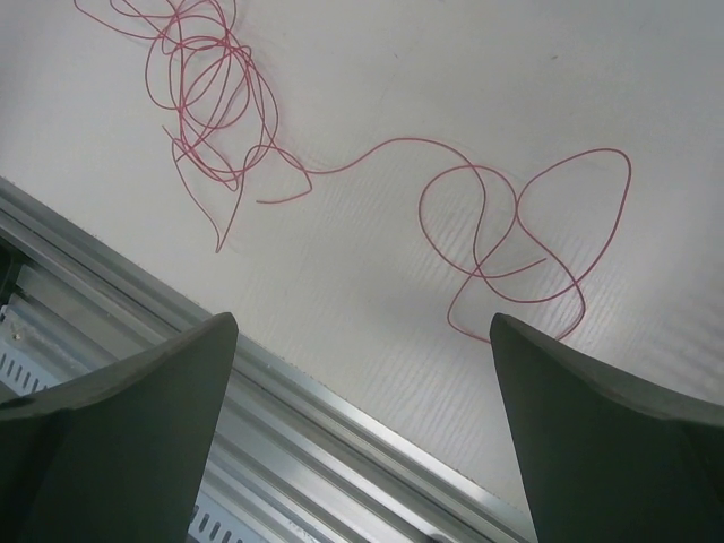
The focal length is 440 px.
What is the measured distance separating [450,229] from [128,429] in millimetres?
235

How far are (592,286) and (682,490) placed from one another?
0.738 feet

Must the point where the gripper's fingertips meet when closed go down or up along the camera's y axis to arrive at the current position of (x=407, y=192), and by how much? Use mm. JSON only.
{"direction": "up", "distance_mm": 74}

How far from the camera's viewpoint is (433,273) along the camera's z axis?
0.290m

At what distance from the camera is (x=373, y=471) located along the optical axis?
1.005ft

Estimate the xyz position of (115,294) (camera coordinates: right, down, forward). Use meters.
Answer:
(-0.206, 0.014, 0.365)

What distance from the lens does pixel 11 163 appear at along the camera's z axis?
393 millimetres

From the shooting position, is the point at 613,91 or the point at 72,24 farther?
the point at 72,24

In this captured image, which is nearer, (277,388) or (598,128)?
(598,128)

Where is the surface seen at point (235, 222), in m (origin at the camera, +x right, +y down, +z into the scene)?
(-0.095, -0.041, 0.330)

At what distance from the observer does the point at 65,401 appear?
75 mm

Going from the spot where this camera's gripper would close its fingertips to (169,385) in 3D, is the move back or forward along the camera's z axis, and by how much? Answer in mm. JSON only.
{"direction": "back", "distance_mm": 49}

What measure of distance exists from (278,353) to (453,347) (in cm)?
12.6

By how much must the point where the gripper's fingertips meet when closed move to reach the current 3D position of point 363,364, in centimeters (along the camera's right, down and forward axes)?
(0.2, 4.3, 15.6)

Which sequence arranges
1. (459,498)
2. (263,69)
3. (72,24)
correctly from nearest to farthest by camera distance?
1. (459,498)
2. (263,69)
3. (72,24)

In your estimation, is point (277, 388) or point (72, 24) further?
point (72, 24)

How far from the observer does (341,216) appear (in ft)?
1.007

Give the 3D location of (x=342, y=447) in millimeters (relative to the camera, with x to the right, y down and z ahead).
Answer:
(-15, 121, 313)

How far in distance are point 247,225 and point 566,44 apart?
241 millimetres

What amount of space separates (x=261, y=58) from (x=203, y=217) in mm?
126

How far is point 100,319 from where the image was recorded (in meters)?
0.369

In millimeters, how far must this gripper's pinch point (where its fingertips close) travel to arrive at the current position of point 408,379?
159

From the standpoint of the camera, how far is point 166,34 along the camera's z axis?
34.3 cm

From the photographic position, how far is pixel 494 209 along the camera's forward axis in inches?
10.98

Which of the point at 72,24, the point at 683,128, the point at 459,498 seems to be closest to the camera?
the point at 683,128

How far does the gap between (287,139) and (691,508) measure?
11.97 inches

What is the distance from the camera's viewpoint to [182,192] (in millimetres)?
343
